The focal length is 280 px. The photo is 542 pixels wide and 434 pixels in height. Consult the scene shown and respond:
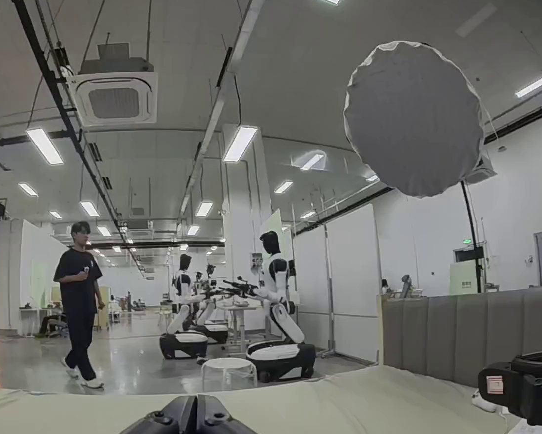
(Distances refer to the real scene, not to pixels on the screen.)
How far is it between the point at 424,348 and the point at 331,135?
25.775ft

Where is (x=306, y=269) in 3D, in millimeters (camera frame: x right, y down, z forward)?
(573, 807, 4455)

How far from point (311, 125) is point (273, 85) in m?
2.02

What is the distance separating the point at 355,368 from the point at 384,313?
6.169 ft

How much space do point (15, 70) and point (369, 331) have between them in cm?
713.2

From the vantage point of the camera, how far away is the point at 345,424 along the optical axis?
0.68 m

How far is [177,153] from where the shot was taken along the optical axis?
7.82 m

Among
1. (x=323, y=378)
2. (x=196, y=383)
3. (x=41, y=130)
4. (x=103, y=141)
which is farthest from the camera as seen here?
(x=103, y=141)

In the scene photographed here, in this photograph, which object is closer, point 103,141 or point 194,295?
point 194,295

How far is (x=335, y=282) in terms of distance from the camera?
3698 millimetres

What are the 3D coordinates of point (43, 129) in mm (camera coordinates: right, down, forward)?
(-3177, -1519, 3149)

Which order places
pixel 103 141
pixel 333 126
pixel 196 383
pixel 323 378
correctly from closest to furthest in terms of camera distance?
pixel 323 378 < pixel 196 383 < pixel 103 141 < pixel 333 126

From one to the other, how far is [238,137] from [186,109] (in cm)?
248.5

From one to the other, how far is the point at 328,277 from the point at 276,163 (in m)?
5.61

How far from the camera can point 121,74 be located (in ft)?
8.60

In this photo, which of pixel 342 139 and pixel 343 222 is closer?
pixel 343 222

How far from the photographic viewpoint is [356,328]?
3.18 meters

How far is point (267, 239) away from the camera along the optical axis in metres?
3.07

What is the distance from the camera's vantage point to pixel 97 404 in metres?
0.74

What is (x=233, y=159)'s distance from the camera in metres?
5.41

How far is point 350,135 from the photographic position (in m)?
1.69

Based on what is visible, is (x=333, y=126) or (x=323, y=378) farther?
(x=333, y=126)

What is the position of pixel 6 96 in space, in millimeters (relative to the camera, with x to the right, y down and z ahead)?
(-5098, -2987, 3796)
